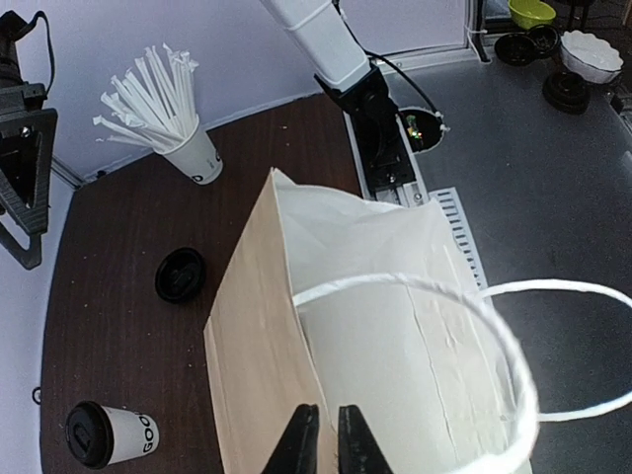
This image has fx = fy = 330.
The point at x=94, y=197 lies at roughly 64.7 cm from the camera.
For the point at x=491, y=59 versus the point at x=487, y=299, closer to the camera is the point at x=487, y=299.
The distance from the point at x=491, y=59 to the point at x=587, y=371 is 55.6 cm.
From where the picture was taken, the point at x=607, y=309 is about 30.8 cm away.
